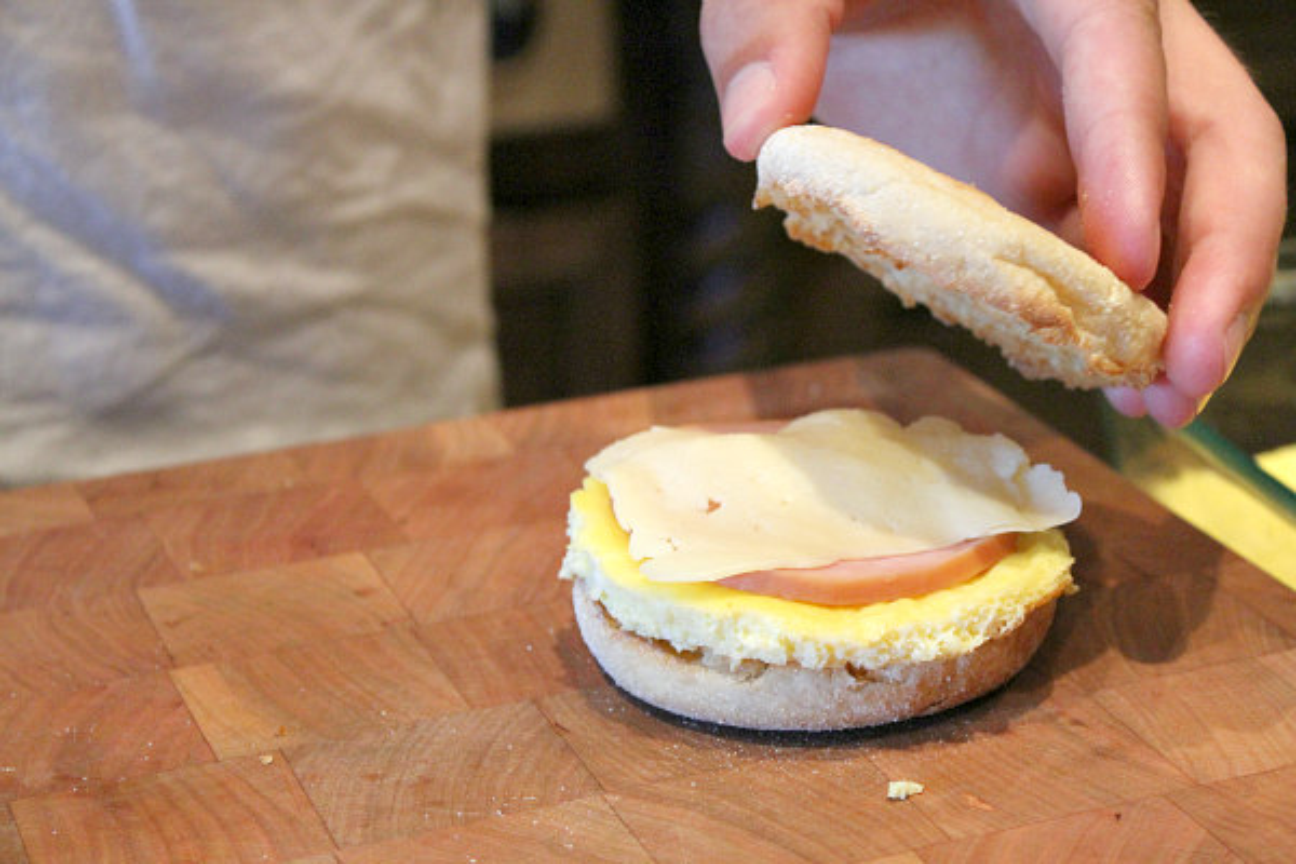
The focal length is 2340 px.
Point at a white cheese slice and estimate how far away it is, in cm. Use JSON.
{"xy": [819, 493], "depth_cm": 44.9}
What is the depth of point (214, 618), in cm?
47.3
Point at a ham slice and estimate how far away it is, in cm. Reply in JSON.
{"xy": [880, 575], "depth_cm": 42.8}
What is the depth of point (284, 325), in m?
0.599
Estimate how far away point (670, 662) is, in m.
0.431
